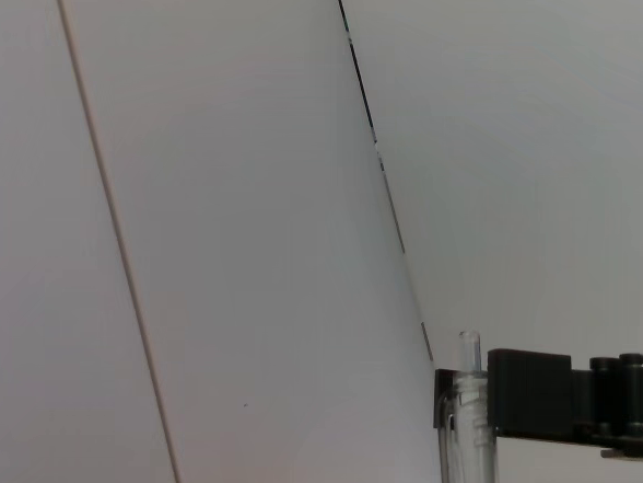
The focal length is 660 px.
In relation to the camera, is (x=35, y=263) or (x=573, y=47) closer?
(x=35, y=263)

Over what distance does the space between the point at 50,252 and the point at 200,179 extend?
0.144 metres

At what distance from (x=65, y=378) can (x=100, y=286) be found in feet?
0.191

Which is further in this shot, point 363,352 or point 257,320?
point 363,352

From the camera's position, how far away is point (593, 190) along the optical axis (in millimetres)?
653

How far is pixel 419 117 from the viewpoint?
0.730 meters

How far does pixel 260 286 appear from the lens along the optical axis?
527 millimetres

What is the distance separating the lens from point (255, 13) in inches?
23.98

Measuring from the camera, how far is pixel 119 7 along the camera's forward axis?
0.465m

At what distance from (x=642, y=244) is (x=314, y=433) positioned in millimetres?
358

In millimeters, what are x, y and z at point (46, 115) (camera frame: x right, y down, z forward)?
(-162, -74, 394)

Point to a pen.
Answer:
(467, 437)

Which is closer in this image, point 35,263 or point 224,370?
point 35,263

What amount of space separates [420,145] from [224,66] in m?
0.265

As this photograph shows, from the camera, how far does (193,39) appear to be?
0.525 metres

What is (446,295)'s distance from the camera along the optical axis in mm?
741

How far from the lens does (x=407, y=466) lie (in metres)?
0.663

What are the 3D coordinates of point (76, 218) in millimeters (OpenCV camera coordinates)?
(-145, -14, 394)
